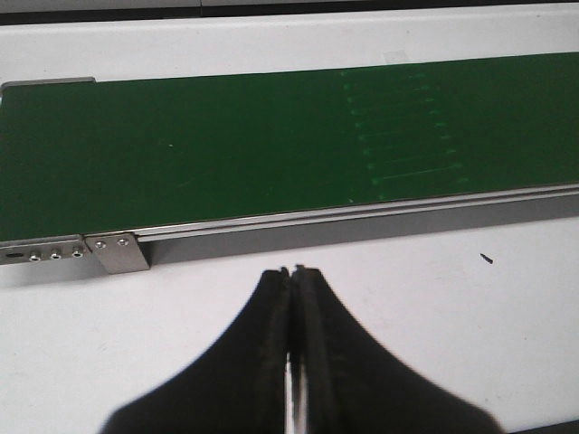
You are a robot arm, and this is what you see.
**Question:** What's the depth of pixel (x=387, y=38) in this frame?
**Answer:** 55cm

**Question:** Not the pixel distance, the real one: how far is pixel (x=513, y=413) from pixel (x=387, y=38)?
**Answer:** 42cm

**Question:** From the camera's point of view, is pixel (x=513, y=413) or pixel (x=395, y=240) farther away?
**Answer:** pixel (x=395, y=240)

